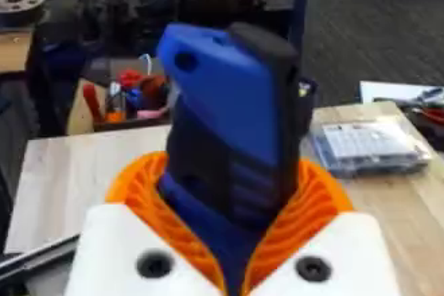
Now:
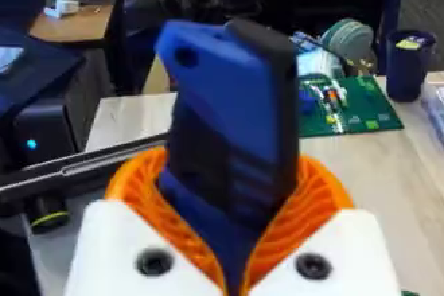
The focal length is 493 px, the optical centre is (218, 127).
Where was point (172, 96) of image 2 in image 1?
[96, 137]
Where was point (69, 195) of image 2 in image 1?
[28, 282]
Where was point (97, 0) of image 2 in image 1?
[15, 29]
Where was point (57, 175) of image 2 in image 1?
[20, 270]
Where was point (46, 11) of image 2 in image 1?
out of view
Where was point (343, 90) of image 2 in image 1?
hidden
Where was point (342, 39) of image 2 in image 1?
hidden
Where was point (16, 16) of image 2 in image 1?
out of view
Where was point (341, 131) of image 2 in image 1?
hidden
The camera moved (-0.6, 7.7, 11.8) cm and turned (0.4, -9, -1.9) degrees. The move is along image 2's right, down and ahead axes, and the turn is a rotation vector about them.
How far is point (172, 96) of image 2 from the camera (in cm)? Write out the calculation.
Match in image 1: (96, 137)
Lens distortion: small
Without the rotation = (96, 137) rotated by (-0.4, 9, 1.9) degrees = (175, 137)
Parallax in y = 137 - 96 = 41 px
Pixels from centre = 137 - 127 = 10 px
Depth = (focal length * move down - pixels from centre * move ahead) / parallax = (493 * 7.7 - 10 * 11.8) / 41 = (3796.1 - 118) / 41 = 3678.1 / 41 = 89.7 cm
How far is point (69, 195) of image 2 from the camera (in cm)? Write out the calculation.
Match in image 1: (28, 282)
Lens distortion: small
Without the rotation = (28, 282) rotated by (-0.4, 9, 1.9) degrees = (107, 274)
Parallax in y = 274 - 195 = 79 px
Pixels from centre = 274 - 127 = 147 px
Depth = (focal length * move down - pixels from centre * move ahead) / parallax = (493 * 7.7 - 147 * 11.8) / 79 = (3796.1 - 1734.6) / 79 = 2061.5 / 79 = 26.1 cm
